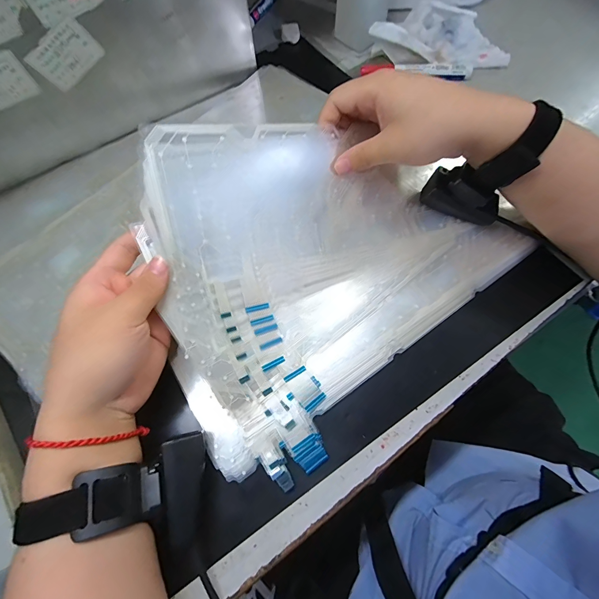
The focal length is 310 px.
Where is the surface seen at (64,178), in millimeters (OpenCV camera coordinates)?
(-273, -141, 366)

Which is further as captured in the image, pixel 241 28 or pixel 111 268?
pixel 241 28

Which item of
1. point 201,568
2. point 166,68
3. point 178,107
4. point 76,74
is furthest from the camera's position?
point 178,107

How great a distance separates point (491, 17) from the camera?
51.0 cm

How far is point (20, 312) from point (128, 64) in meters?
0.282

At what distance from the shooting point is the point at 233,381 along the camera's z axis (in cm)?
25.7

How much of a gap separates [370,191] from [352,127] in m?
0.061

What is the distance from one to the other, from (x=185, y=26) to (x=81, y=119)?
0.154 m

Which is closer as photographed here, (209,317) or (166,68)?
(209,317)

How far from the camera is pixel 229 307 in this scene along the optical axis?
0.263 m

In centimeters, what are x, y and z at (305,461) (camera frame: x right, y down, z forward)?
(0.4, 12.8, 24.8)

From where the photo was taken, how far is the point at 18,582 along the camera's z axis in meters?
0.172

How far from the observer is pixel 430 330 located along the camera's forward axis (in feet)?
0.933

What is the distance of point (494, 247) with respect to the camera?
31.3 cm

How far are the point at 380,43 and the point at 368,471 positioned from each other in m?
0.502

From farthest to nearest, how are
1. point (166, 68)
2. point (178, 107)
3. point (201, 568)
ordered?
point (178, 107), point (166, 68), point (201, 568)

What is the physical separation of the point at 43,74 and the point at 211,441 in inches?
14.99

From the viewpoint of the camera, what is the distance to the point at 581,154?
0.765 feet

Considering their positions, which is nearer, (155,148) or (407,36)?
(155,148)

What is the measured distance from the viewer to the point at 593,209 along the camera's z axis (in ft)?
0.807

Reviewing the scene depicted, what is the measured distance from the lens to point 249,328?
0.268m

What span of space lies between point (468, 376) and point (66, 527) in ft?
0.995

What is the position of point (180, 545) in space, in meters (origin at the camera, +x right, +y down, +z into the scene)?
(-0.082, 0.169, 0.215)
